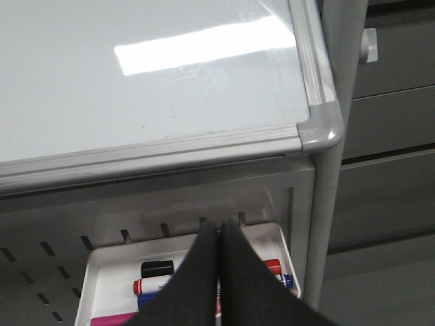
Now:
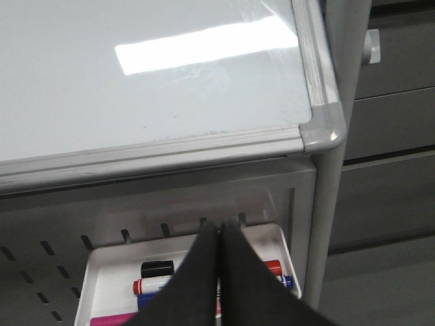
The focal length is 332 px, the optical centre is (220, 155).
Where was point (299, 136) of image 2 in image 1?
[297, 135]
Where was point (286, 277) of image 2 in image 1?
[286, 276]
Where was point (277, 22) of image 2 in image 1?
[275, 22]
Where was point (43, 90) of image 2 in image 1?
[41, 91]
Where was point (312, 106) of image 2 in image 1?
[310, 106]
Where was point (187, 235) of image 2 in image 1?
[188, 234]
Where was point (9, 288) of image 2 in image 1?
[10, 289]
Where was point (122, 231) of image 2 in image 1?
[122, 231]
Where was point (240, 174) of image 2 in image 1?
[239, 174]
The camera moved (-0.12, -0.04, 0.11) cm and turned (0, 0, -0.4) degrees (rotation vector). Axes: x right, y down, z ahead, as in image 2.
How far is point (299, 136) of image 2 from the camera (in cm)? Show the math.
In image 1: (297, 135)
Lens distortion: small
Corrected for the turn = (297, 135) rotated by (0, 0, 0.4) degrees = (297, 136)
Parallax in x = 297 − 299 = -2 px, too small to triangulate
Depth by eye ≈ 23.2 cm
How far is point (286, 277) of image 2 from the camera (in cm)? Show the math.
In image 1: (286, 276)
Lens distortion: small
Corrected for the turn = (286, 276) rotated by (0, 0, 0.4) degrees = (285, 276)
Parallax in x = 285 − 286 = -1 px, too small to triangulate
Depth by eye ≈ 32.2 cm
